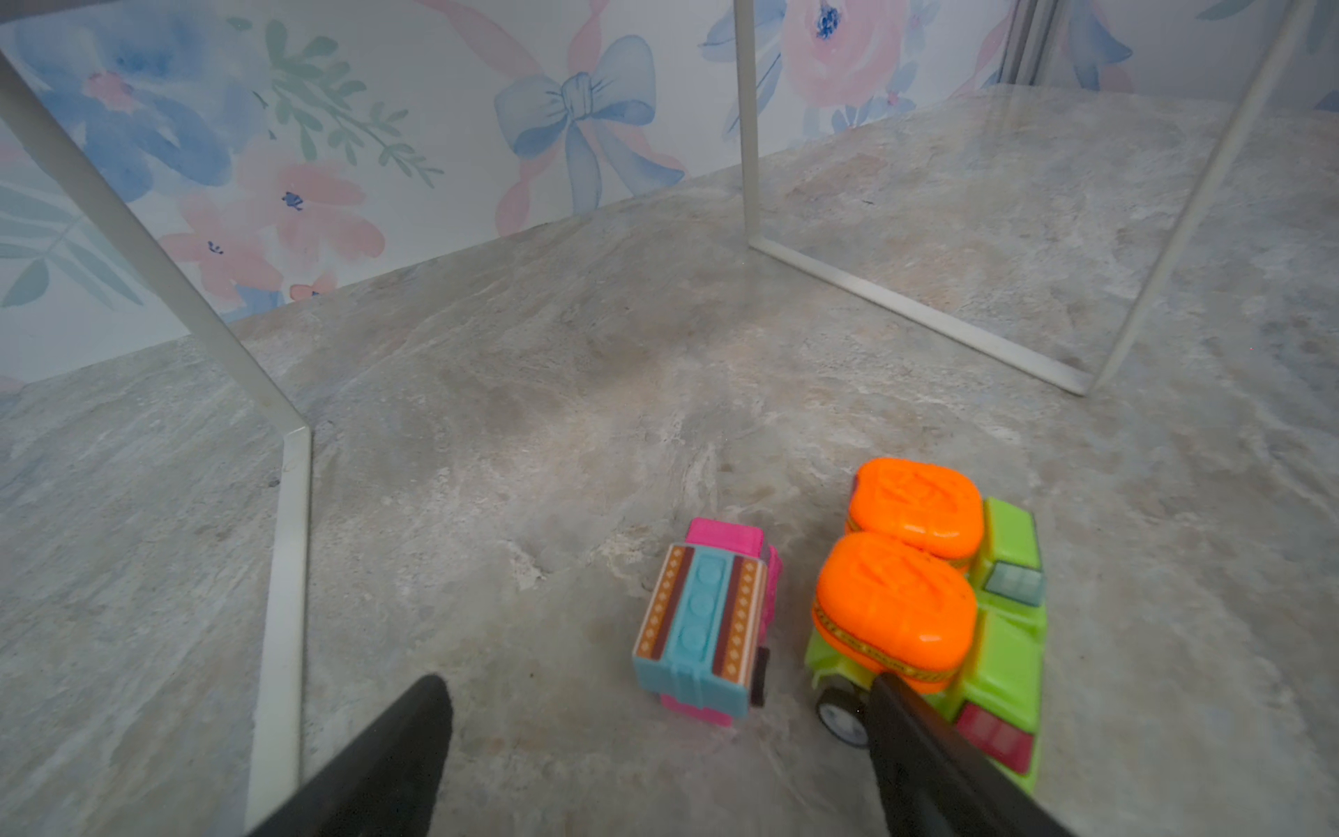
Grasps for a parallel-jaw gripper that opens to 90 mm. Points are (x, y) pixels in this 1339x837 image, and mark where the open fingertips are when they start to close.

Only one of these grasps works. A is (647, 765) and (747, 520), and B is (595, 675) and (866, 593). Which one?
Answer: A

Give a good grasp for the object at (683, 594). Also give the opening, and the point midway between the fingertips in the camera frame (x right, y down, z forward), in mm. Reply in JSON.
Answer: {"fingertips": [[711, 514], [767, 822]], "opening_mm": 76, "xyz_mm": [20, 52, 125]}

